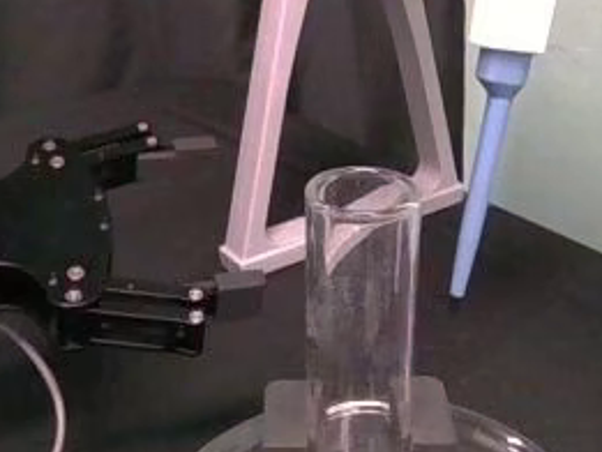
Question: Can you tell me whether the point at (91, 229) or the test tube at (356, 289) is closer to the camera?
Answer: The test tube at (356, 289) is nearer.

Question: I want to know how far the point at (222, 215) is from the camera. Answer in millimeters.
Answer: About 587 mm.

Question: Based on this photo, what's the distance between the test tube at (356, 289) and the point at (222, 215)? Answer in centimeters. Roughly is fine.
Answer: Around 46 cm, point to point.

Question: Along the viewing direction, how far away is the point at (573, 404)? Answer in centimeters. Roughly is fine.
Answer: It's about 42 cm away.

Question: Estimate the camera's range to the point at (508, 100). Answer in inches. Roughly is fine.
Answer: Looks like 13 in.

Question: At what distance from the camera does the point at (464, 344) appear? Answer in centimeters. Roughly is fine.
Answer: I'd estimate 46 cm.

